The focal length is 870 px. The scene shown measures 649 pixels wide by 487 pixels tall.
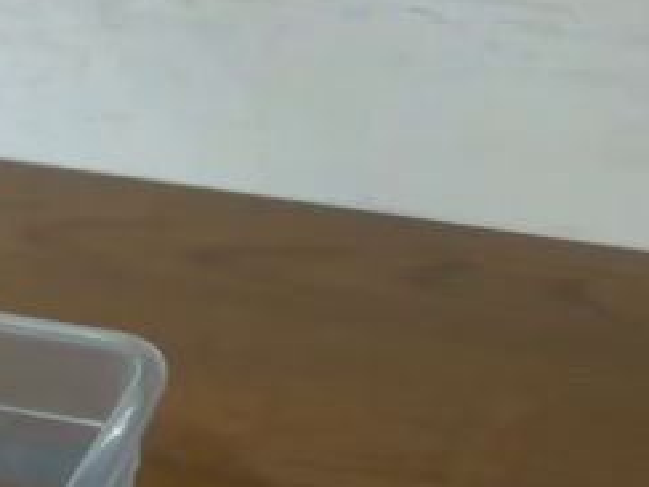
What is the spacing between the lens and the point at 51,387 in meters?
0.29

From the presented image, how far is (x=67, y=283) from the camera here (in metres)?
0.50

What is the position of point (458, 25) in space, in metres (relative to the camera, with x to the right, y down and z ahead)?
(0.085, -0.136, 0.552)

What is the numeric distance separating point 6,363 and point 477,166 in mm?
379

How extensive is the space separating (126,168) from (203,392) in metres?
0.26

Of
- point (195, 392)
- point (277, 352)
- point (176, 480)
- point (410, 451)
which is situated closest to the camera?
point (176, 480)

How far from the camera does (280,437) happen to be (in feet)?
1.27

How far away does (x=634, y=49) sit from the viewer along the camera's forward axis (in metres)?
0.54

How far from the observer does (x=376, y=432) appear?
1.305ft

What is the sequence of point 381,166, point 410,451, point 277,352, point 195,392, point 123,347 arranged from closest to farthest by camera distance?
point 123,347 < point 410,451 < point 195,392 < point 277,352 < point 381,166

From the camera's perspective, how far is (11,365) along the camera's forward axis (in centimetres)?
28.7

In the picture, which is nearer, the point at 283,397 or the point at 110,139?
the point at 283,397

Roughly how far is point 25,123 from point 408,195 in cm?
27.1

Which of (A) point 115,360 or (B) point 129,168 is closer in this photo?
(A) point 115,360

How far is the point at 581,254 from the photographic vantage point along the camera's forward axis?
0.60 meters

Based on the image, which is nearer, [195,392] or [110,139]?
[195,392]

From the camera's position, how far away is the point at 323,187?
614 millimetres

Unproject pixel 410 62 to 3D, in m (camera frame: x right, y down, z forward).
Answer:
(0.057, -0.115, 0.567)

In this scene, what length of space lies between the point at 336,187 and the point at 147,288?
169 millimetres

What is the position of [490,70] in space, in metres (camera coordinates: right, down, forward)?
(0.108, -0.110, 0.561)

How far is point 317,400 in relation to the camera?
1.367ft

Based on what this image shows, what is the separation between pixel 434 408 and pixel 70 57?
0.35 m

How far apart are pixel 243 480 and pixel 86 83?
0.34 metres
